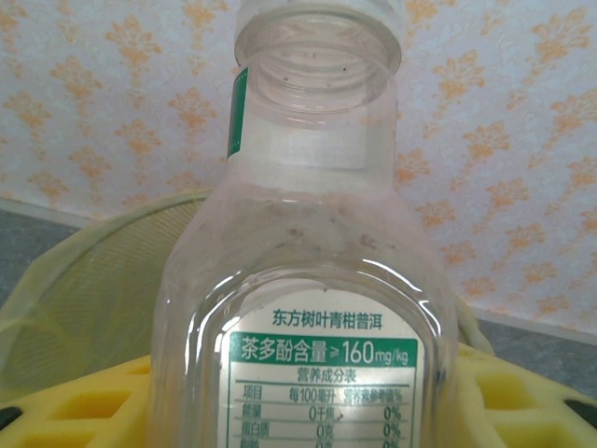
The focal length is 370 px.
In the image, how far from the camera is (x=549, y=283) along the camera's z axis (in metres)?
0.602

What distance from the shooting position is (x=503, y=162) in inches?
18.16

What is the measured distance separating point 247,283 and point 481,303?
0.693 m

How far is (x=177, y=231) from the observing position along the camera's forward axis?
0.874ft

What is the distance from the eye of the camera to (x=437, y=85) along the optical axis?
1.327ft

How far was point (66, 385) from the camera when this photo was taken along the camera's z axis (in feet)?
0.230

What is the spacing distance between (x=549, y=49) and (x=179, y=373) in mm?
462

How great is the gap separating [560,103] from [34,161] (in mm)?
686

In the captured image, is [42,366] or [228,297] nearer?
[228,297]

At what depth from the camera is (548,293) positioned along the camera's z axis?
0.620 meters

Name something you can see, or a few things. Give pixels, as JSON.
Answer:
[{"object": "clear labelled bottle", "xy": [317, 281]}]

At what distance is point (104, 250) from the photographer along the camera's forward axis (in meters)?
0.222

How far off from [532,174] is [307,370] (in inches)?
20.33

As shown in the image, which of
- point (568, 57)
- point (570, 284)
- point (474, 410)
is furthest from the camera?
point (570, 284)

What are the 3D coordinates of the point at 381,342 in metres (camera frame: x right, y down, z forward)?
(0.015, 0.020, 0.063)

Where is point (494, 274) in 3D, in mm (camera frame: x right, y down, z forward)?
(332, 83, 602)

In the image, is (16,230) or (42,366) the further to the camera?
(16,230)

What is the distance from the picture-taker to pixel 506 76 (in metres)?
0.390
